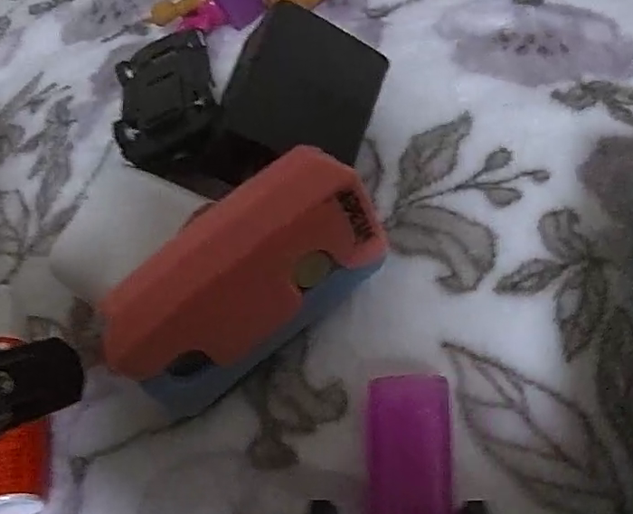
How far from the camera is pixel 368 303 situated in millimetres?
149

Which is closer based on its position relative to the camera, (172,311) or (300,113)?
(172,311)

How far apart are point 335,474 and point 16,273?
0.473 feet

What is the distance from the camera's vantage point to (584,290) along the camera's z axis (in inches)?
5.37

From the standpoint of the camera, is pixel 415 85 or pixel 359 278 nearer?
pixel 359 278

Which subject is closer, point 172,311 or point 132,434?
point 172,311

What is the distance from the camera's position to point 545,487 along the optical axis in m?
0.114

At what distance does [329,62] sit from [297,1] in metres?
0.079

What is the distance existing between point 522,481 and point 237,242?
0.086 metres

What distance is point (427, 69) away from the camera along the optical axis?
7.48 inches

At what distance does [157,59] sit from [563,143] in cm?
14.7

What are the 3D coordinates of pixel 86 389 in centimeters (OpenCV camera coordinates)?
(-7.2, 3.8, 15.8)

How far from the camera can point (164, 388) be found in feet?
0.420

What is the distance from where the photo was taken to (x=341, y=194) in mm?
126

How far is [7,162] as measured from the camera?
0.230 metres

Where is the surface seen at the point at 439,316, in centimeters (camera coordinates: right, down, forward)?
(3.2, 1.5, 14.2)

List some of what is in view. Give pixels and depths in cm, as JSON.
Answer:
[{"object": "purple comb", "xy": [407, 457], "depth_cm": 11.5}, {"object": "red-and-blue case", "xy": [236, 276], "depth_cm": 12.3}, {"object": "black toy car", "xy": [164, 105], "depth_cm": 17.1}, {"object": "black box", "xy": [304, 87], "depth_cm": 15.1}, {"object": "orange bottle", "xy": [10, 457], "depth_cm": 13.4}]

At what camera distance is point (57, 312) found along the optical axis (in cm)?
17.6
